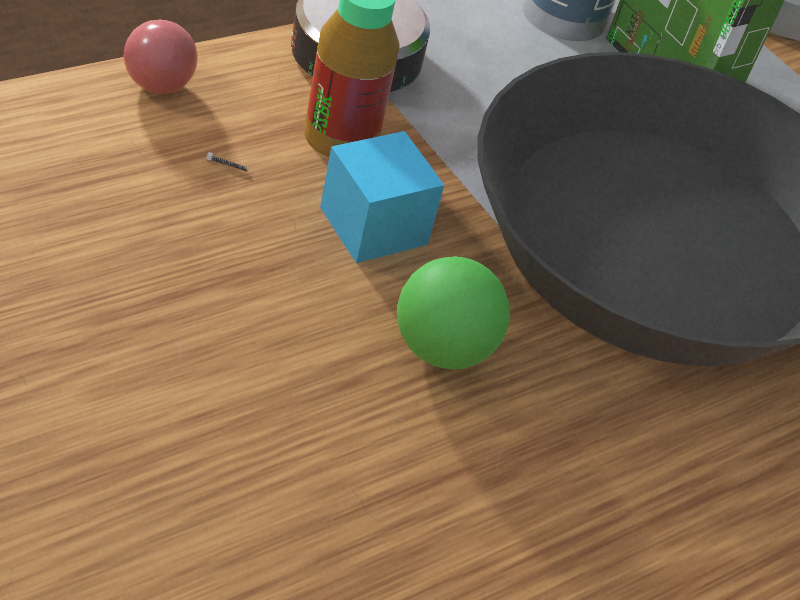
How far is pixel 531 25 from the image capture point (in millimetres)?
872

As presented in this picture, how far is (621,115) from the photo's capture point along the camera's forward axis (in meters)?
0.800

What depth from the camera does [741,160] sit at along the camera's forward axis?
0.797 metres

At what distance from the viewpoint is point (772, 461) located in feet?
2.122

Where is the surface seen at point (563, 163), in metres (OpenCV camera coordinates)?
(0.100, -0.083, 0.771)

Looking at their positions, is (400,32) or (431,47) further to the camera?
(431,47)

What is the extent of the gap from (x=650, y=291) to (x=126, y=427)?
0.986 ft

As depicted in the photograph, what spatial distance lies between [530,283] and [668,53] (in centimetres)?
22.6

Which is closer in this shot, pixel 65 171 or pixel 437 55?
pixel 65 171

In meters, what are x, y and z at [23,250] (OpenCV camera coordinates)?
(-0.194, -0.026, 0.651)

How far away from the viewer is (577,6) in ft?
2.782

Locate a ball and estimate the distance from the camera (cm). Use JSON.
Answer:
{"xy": [453, 313], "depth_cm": 60.9}

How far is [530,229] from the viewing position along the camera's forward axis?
72.6 centimetres

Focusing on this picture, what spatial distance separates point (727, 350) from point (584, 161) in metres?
0.181

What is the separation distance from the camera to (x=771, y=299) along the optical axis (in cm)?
72.3

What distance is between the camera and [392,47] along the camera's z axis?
0.699 meters

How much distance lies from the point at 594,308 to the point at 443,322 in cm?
8.6

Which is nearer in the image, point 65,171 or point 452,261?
point 452,261
